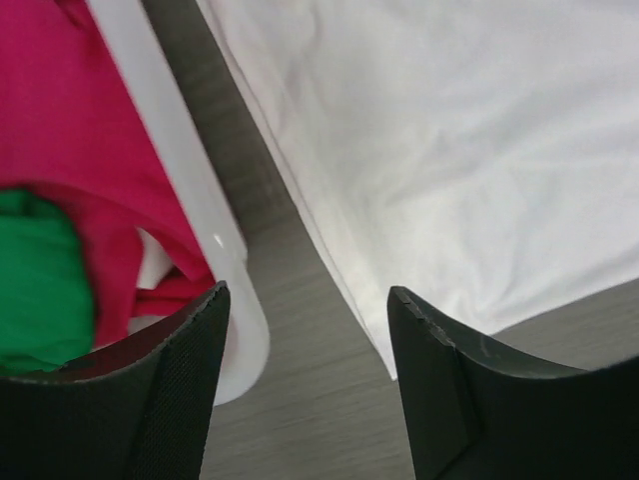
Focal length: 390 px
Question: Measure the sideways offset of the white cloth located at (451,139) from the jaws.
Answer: 3 inches right.

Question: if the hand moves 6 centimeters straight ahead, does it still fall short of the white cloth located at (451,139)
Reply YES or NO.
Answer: YES.

